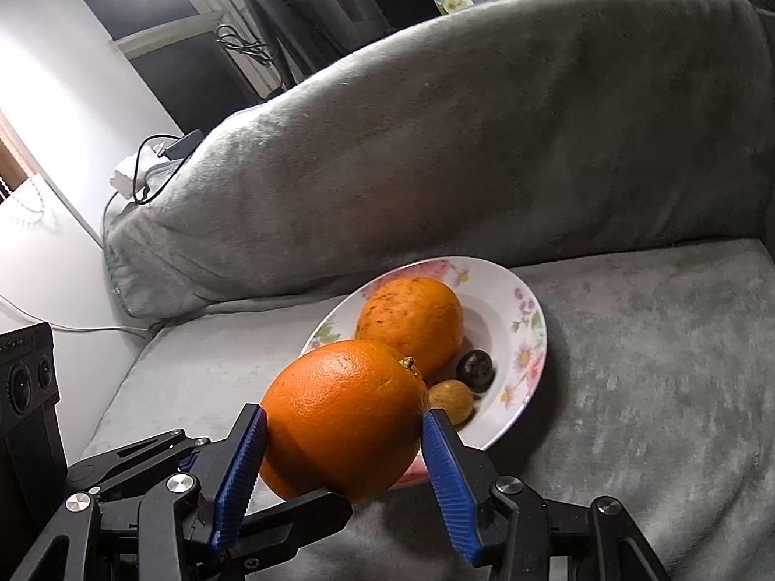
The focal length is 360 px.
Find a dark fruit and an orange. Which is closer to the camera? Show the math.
Dark fruit: at (475, 369), depth ~ 19.9 cm
Orange: at (345, 409), depth ~ 11.3 cm
Compare the depths: 11.3 < 19.9
Closer to the camera: orange
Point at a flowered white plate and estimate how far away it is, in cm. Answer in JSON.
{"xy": [504, 322], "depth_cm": 21.2}
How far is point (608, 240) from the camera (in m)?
0.205
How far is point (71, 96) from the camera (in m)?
0.440
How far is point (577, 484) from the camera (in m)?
0.136
